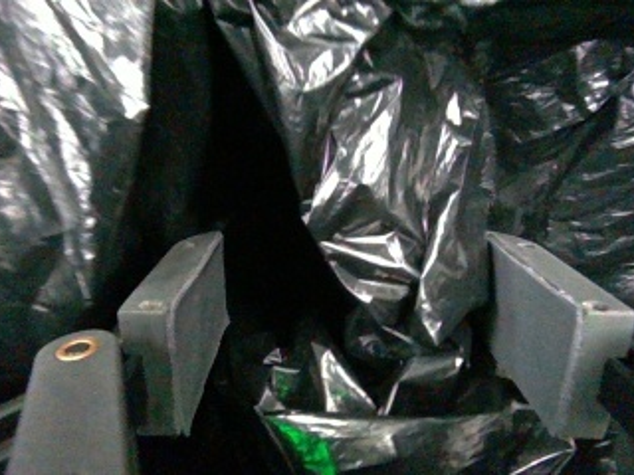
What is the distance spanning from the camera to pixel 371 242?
8.7 cm

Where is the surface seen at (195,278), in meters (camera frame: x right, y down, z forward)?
(-0.022, 0.007, 0.077)

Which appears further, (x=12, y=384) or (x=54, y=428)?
(x=12, y=384)

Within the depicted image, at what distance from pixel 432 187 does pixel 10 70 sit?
0.08 m

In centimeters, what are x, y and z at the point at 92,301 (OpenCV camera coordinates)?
(-4.0, 1.1, 7.6)

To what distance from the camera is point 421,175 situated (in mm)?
89

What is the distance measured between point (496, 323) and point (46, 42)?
0.10m

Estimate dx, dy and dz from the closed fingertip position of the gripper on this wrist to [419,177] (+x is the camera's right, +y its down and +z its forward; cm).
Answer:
(1.4, -1.9, -2.3)

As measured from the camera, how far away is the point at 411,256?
0.288ft

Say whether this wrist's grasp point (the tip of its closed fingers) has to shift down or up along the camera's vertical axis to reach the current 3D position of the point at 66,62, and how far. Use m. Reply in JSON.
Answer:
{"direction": "up", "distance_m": 0.037}

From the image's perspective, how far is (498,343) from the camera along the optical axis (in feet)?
0.30

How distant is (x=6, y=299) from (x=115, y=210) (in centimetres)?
2.4

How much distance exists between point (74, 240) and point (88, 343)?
0.02m

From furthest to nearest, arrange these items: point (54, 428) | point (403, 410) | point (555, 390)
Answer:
point (403, 410) → point (555, 390) → point (54, 428)

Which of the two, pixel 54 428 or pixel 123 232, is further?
pixel 123 232

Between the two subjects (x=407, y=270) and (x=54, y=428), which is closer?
(x=54, y=428)

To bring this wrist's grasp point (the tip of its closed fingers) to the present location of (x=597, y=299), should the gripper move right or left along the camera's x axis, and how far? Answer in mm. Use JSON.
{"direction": "right", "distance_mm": 37}

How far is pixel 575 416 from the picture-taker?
0.07m

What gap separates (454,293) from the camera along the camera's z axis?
0.09m

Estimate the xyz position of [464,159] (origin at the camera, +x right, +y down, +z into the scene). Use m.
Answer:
(0.031, -0.016, 0.090)

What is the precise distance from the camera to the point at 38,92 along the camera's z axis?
0.07 meters

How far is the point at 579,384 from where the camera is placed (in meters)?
0.07

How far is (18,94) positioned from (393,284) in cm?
7.6

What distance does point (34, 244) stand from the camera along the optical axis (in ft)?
0.24

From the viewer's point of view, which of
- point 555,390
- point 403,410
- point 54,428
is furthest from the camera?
point 403,410

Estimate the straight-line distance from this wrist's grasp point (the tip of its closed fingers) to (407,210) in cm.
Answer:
2.9

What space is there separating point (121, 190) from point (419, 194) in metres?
0.06
